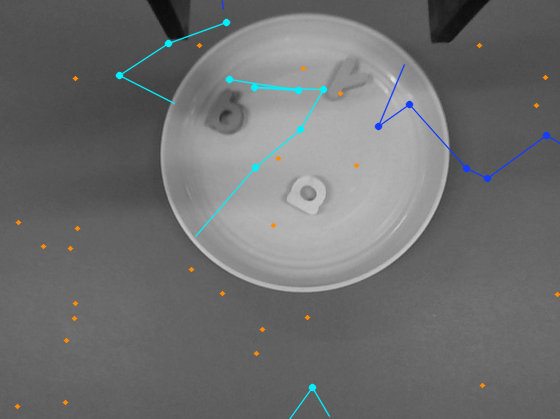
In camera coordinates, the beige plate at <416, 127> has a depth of 0.291m.
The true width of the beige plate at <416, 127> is 0.198m.
